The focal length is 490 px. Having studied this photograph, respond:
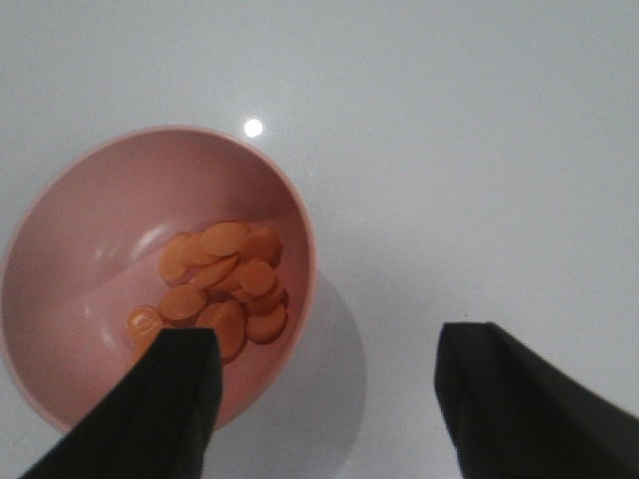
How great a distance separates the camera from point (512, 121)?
276 millimetres

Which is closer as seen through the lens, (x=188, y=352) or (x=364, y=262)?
(x=188, y=352)

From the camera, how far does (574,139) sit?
26.9cm

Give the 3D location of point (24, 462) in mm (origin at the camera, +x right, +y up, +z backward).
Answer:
(-143, -115, -241)

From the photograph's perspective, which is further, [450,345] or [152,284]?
[152,284]

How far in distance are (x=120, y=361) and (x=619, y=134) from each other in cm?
28.3

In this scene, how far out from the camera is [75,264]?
0.238 metres

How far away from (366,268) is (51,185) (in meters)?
0.155

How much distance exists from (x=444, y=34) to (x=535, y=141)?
86 millimetres

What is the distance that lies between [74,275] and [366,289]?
0.143 m

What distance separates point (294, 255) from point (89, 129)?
0.160 metres

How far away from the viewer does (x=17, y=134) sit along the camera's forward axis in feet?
0.994

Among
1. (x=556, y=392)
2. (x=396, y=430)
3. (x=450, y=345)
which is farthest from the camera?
(x=396, y=430)

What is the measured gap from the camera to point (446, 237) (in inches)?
10.16

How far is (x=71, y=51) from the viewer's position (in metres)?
0.320

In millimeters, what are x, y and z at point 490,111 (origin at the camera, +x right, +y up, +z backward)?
(98, 66, -279)

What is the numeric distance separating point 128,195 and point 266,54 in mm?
127

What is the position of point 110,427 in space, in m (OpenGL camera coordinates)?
(-0.032, -0.031, -0.077)

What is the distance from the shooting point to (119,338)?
9.60 inches

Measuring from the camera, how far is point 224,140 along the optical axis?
0.723 feet

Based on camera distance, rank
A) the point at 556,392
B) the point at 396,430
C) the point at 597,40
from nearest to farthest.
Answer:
the point at 556,392
the point at 396,430
the point at 597,40

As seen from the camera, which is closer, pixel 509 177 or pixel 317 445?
pixel 317 445

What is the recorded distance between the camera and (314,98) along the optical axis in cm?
29.2
